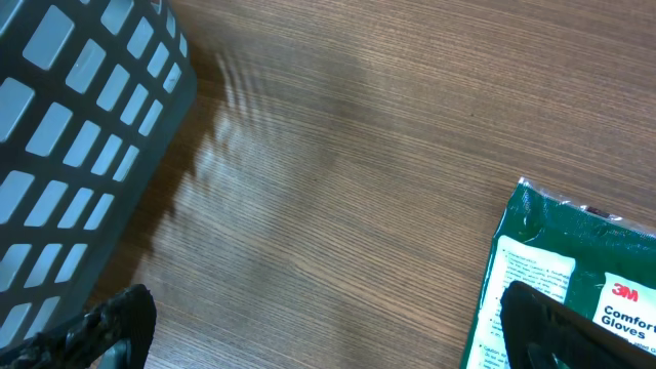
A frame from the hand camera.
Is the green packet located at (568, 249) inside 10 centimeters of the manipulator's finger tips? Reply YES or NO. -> NO.
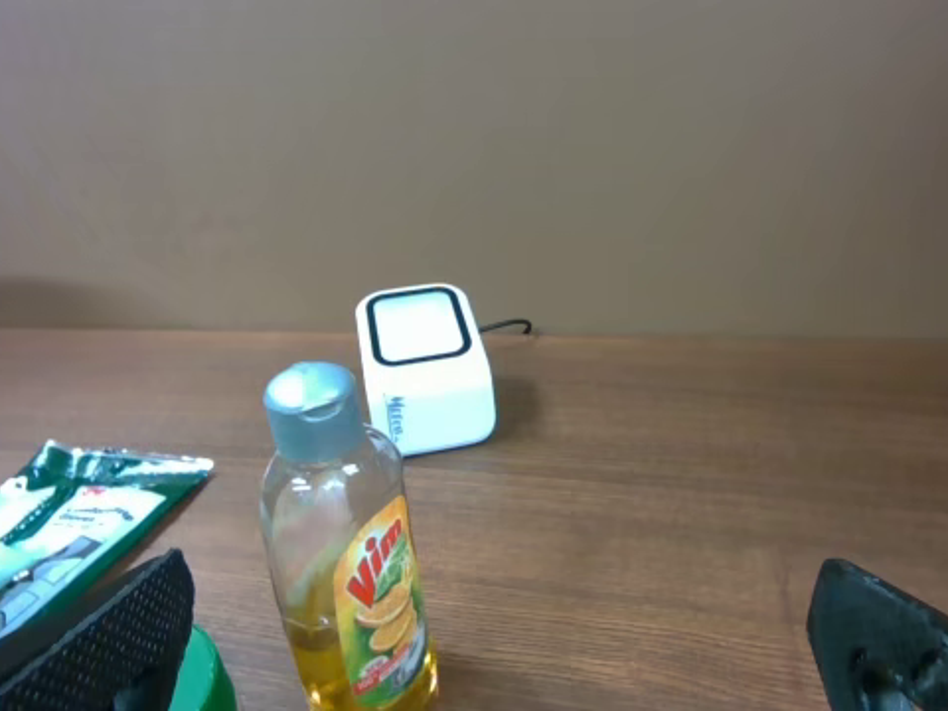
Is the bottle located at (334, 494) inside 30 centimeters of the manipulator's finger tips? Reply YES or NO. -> YES.
